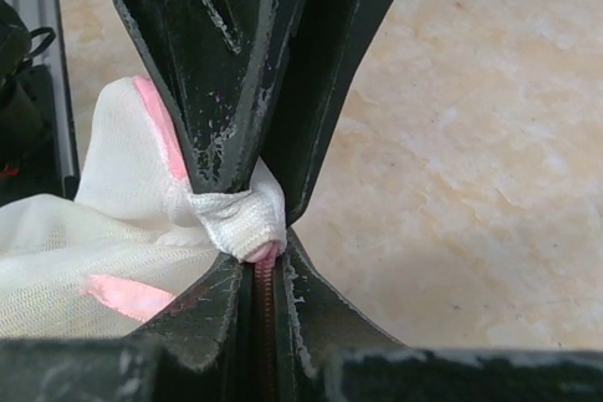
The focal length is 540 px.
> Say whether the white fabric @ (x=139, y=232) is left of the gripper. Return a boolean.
true
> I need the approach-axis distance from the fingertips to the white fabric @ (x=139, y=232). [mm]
About 10 mm, forward only.
